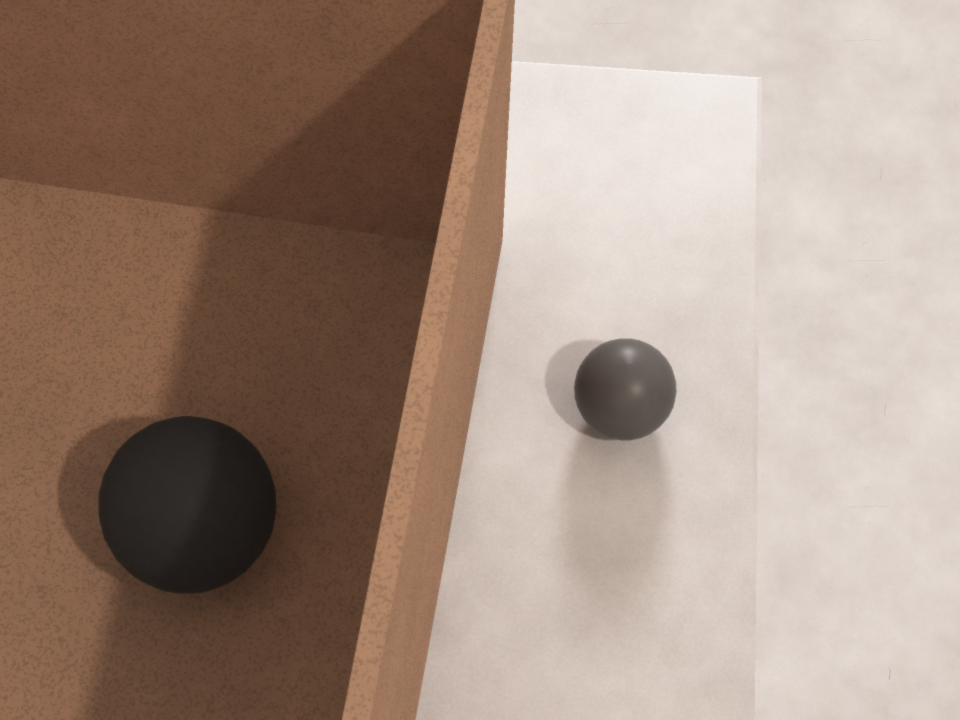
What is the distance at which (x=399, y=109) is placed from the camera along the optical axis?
2.341 ft

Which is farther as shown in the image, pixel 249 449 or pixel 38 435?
pixel 38 435

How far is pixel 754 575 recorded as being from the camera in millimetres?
736

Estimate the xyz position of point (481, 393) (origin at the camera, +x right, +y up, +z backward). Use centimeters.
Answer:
(0.1, -1.2, -76.4)

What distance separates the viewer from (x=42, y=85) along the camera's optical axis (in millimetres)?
736

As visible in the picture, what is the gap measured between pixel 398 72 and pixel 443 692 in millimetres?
199

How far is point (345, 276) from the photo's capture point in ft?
2.559

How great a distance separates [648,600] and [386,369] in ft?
0.397

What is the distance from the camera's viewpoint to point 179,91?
0.725 m

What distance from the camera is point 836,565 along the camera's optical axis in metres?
1.466

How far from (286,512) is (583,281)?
0.447 ft

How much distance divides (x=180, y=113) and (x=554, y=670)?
222 millimetres

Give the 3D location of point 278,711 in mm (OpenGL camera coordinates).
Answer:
(-65, -113, -708)

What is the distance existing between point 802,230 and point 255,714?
947mm

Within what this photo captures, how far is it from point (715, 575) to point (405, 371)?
0.418 ft

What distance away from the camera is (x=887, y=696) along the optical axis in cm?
142.5

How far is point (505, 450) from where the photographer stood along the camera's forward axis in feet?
2.474

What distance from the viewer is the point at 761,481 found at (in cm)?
149.2

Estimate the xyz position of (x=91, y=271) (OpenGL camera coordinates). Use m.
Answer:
(-0.137, 0.031, -0.779)
